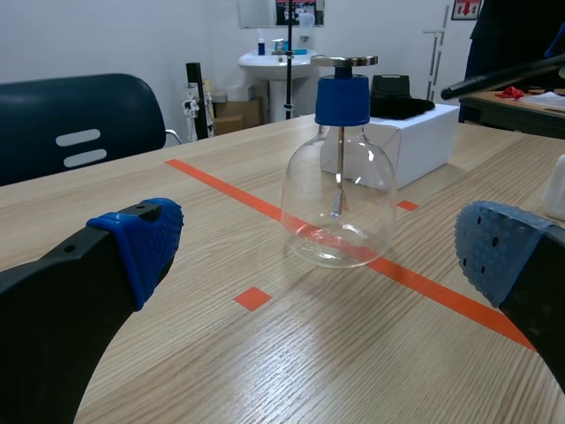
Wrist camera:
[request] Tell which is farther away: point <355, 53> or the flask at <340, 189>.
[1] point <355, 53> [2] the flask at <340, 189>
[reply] [1]
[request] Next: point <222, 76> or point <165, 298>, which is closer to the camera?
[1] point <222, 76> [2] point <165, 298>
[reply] [2]
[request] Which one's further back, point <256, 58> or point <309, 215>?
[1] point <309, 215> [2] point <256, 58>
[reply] [2]
